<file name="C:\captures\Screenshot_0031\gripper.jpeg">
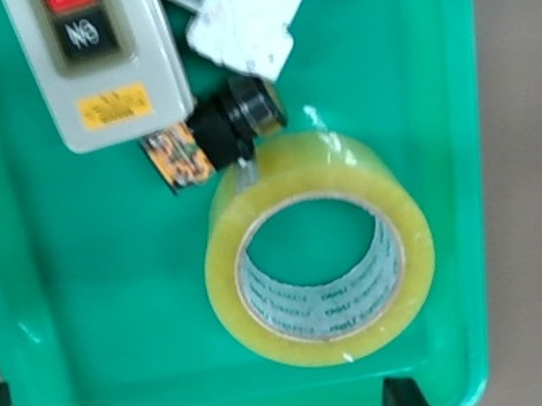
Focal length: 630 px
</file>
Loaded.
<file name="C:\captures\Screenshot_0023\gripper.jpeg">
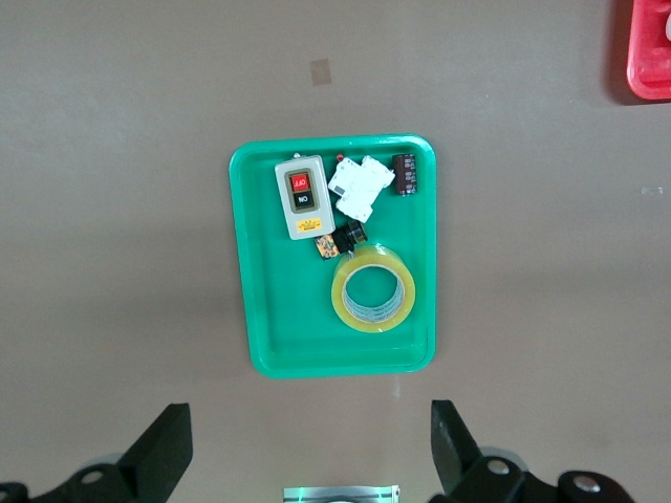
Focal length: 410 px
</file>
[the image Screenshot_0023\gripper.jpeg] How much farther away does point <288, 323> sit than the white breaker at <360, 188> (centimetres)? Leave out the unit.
8
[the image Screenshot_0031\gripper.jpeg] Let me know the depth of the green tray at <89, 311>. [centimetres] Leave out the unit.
36
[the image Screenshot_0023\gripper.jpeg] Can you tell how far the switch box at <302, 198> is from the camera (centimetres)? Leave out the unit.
50
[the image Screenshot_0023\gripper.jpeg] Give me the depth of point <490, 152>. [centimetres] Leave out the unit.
54
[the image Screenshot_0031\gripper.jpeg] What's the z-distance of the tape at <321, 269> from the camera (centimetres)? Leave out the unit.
36
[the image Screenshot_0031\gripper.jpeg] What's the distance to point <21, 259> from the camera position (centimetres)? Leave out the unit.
33
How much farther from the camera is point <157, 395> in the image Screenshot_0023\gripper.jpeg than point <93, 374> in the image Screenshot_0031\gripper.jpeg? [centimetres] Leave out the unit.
25
